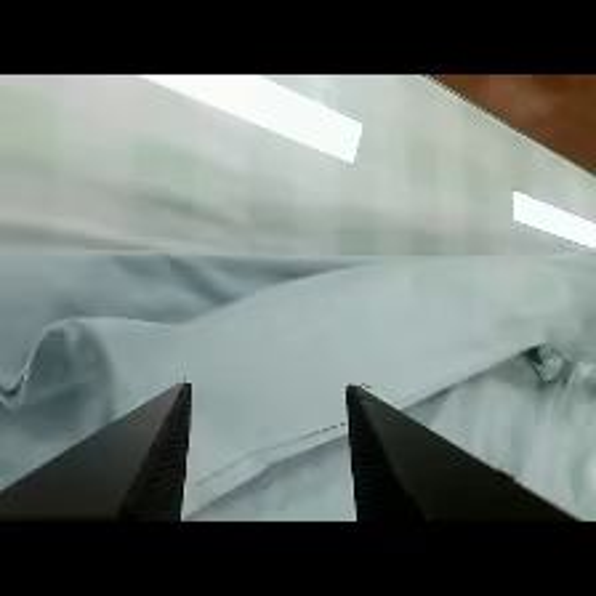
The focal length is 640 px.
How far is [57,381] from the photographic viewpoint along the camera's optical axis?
29.1 centimetres

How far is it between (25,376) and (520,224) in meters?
0.48

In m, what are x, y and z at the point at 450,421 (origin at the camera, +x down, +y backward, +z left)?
(0.087, -0.488, -0.132)

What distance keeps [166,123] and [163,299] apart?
0.326 ft

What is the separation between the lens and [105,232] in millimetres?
323

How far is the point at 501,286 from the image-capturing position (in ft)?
1.84

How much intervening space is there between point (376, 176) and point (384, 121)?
0.158ft

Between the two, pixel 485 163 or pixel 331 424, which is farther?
pixel 485 163

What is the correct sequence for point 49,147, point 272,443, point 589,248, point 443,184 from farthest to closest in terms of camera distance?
point 589,248
point 443,184
point 272,443
point 49,147

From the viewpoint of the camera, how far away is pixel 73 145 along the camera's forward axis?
0.32 metres

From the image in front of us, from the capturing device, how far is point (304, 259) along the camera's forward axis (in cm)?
41.1

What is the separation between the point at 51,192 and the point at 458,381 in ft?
1.10

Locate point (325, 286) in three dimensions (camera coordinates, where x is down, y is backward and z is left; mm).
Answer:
(-15, -421, -32)

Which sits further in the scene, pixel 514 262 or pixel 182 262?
pixel 514 262

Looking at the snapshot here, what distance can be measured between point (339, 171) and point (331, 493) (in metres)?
0.22

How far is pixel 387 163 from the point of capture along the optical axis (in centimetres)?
48.3

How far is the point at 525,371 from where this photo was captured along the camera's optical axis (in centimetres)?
57.1

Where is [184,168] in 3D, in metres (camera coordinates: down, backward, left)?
(-0.079, -0.361, 0.052)

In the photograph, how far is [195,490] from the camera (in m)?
0.33

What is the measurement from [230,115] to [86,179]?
108 mm

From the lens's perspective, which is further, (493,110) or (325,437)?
(493,110)

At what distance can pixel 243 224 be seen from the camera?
1.258 ft

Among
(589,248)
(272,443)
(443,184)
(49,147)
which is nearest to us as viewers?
(49,147)
